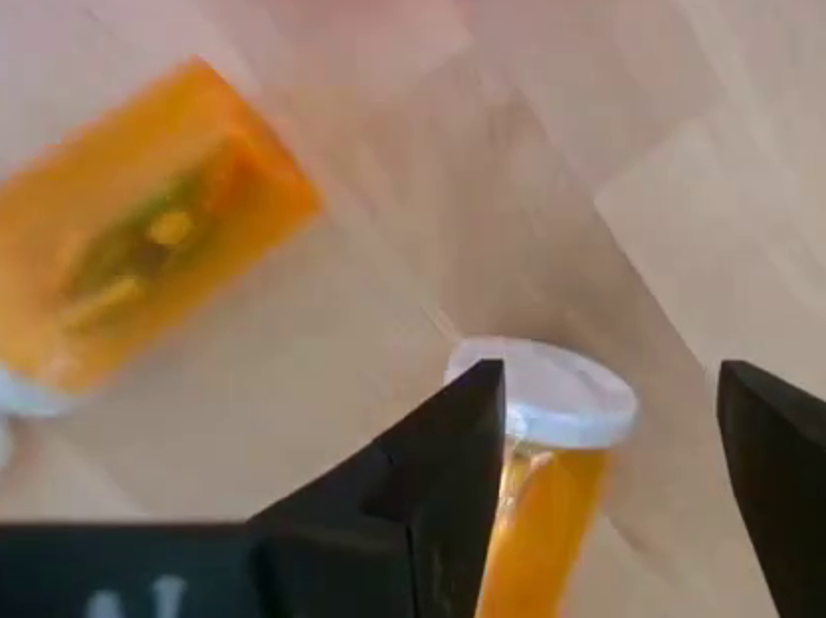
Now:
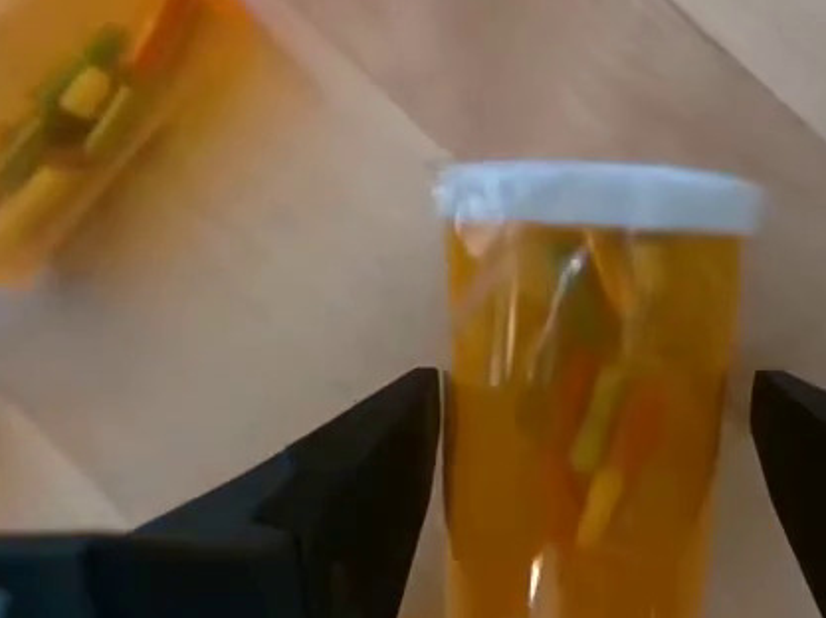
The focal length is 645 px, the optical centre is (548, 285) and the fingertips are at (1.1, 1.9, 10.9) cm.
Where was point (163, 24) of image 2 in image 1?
[234, 180]
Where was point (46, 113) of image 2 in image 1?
[133, 238]
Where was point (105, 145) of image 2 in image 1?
[177, 265]
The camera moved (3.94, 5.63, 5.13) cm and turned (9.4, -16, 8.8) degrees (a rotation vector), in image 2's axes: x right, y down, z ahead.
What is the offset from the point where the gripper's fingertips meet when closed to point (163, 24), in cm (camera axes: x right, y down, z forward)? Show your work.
In image 1: (234, 180)
Lens distortion: small
Without the rotation = (234, 180) rotated by (-9.4, 16, -8.8) degrees = (433, 323)
Parallax in y = 323 - 24 = 299 px
Pixels from centre = 323 - 285 = 38 px
Depth = (focal length · move down - pixels from centre · move ahead) / parallax = (645 · 5.63 - 38 · 5.13) / 299 = (3631.35 - 194.94) / 299 = 3436.41 / 299 = 11.5 cm
Right of the camera = (x - centre x) · depth / focal length = (163 - 548) · 11.5 / 645 = -6.9 cm
Down from the camera = (y - centre y) · depth / focal length = (24 - 285) · 11.5 / 645 = -4.7 cm
From the fingertips = (right, down, depth) - fingertips = (-6.9, -4.7, 11.5) - (1.1, 1.9, 10.9) = (-8.0, -6.6, 0.6) cm
Between the fingers? no
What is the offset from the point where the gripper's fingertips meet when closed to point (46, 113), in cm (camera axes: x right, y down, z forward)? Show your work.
In image 1: (133, 238)
Lens distortion: small
Without the rotation = (133, 238) rotated by (-9.4, 16, -8.8) degrees = (357, 388)
Parallax in x = 357 - 46 = 311 px
Pixels from centre = 357 - 548 = -191 px
Depth = (focal length · move right - pixels from centre · move ahead) / parallax = (645 · 3.94 - (-191) · 5.13) / 311 = (2541.3 - (-979.83)) / 311 = 3521.13 / 311 = 11.3 cm
Right of the camera = (x - centre x) · depth / focal length = (46 - 548) · 11.3 / 645 = -8.8 cm
Down from the camera = (y - centre y) · depth / focal length = (113 - 285) · 11.3 / 645 = -3.0 cm
From the fingertips = (right, down, depth) - fingertips = (-8.8, -3.0, 11.3) - (1.1, 1.9, 10.9) = (-9.9, -4.9, 0.4) cm
Between the fingers? no
